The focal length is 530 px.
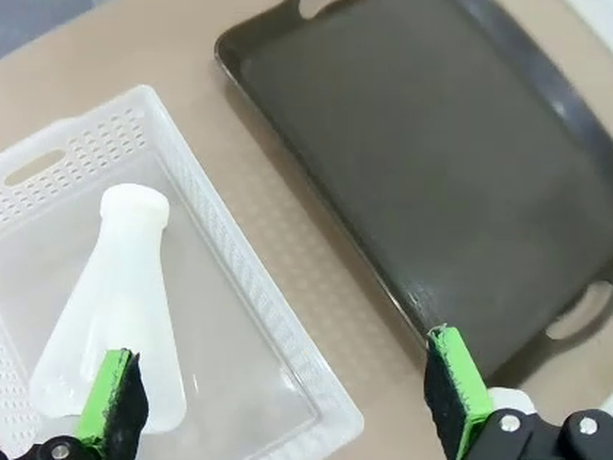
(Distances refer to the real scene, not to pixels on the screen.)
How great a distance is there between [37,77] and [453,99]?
0.394m

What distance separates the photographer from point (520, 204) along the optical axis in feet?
1.486

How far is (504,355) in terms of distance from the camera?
41.4 centimetres

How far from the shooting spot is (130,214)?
0.359m

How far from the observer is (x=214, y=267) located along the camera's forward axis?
408 millimetres

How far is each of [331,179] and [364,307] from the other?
10.9 cm

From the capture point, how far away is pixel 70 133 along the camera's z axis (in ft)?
1.153

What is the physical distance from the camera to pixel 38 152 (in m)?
0.345

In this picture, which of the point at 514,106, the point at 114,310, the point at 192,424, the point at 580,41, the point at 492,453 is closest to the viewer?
the point at 492,453

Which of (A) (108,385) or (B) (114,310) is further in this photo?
(B) (114,310)

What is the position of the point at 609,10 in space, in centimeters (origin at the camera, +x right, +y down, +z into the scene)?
(34.9, -24.1, 49.4)

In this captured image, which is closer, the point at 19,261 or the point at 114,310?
the point at 114,310

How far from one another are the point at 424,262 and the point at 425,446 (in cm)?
14.9

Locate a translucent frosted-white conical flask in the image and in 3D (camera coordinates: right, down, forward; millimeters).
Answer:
(118, 313), at (-118, 54, 317)

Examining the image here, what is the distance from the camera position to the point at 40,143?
34.2cm

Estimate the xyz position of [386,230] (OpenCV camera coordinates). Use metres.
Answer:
(0.066, 0.001, 0.431)

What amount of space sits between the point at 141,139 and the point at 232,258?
12.4 centimetres

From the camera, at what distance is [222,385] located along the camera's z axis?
15.13 inches
